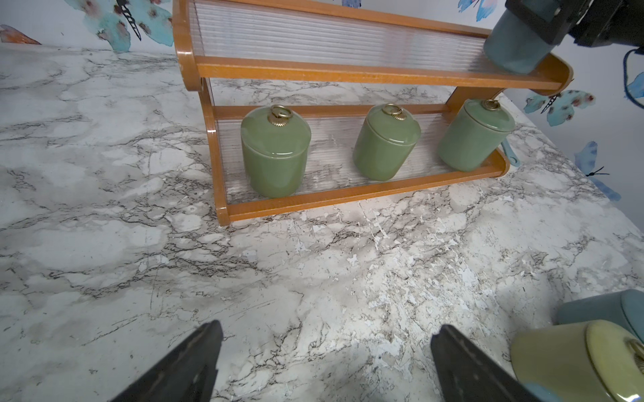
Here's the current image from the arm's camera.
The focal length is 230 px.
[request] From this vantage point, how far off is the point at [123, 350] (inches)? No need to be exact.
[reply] Estimated at 8in.
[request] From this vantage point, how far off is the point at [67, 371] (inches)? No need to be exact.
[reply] Estimated at 7in.
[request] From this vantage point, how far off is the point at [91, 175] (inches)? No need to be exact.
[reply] Estimated at 11in.
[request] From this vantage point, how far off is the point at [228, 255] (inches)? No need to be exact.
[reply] Estimated at 10in.
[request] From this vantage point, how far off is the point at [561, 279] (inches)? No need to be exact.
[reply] Estimated at 14in.
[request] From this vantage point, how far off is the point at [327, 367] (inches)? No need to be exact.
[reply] Estimated at 9in.
